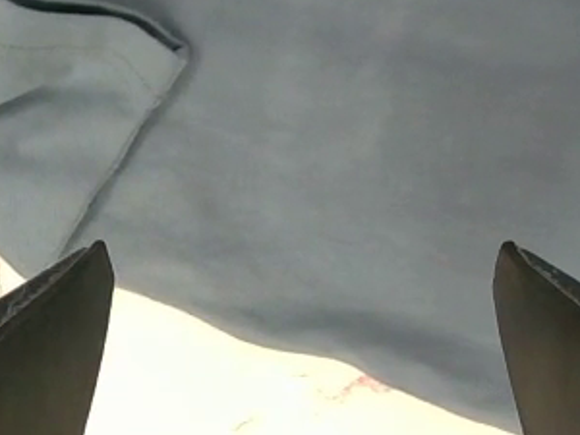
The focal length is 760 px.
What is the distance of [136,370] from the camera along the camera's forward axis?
0.941ft

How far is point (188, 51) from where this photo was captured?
24.3cm

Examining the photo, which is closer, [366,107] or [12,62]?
[366,107]

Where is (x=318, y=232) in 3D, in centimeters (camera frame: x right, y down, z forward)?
(0.9, 0.5, 24.3)

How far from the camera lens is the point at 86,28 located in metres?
0.239

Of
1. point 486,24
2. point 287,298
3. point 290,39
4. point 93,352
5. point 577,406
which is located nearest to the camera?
point 577,406

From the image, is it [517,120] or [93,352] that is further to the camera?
[517,120]

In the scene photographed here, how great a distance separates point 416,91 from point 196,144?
0.076m

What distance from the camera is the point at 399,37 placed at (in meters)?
0.217

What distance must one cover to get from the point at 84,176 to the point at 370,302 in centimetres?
11.1

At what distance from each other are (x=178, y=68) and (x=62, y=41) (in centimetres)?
4.0

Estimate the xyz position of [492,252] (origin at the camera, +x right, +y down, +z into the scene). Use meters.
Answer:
(0.060, 0.010, 0.224)

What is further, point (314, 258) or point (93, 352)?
point (314, 258)

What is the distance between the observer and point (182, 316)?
0.272m

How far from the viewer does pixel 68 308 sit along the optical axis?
4.96 inches

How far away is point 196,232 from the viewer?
0.854 ft

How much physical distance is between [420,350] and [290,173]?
0.069 m

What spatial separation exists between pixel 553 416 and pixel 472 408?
0.419 ft

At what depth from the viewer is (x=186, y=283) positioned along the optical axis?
267mm

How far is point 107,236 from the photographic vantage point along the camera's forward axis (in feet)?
0.903

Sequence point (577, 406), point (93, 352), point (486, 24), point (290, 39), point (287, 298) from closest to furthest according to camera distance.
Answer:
1. point (577, 406)
2. point (93, 352)
3. point (486, 24)
4. point (290, 39)
5. point (287, 298)

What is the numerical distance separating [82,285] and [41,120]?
156 mm

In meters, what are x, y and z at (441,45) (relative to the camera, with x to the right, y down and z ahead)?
(0.044, -0.049, 0.213)
